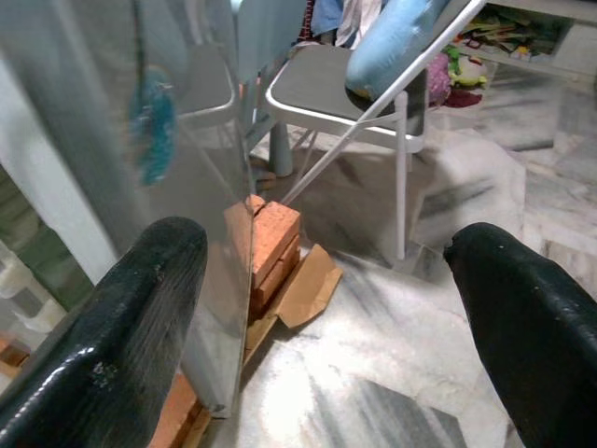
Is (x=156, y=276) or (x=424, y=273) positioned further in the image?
(x=424, y=273)

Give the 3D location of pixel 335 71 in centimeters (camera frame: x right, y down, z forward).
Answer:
(8.9, -36.9, 92.4)

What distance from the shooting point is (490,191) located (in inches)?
48.24

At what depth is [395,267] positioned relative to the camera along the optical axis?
1.011 m

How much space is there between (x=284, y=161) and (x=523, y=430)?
1.141 m

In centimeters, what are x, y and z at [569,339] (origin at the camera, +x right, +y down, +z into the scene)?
(4.5, 2.0, 6.2)

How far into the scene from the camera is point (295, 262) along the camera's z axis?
96.3cm

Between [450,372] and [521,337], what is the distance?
874 millimetres

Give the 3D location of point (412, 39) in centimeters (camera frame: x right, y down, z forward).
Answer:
(21.1, -33.7, 69.4)

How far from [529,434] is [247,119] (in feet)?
2.870

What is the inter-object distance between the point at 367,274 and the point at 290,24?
64.6 centimetres

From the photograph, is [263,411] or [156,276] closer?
[156,276]

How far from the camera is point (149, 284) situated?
68 mm

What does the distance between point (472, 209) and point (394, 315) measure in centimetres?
47.9

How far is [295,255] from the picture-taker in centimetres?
94.6

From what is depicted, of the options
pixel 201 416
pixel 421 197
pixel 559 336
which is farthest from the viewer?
pixel 421 197

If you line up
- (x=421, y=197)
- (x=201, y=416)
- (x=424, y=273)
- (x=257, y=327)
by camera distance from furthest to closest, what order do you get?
1. (x=421, y=197)
2. (x=424, y=273)
3. (x=257, y=327)
4. (x=201, y=416)

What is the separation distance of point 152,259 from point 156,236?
1.0cm

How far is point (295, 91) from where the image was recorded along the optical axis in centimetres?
85.3

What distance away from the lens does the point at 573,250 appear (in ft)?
3.535

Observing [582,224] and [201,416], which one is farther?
[582,224]

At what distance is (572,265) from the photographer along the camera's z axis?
103.9 centimetres

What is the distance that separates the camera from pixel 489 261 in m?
0.084
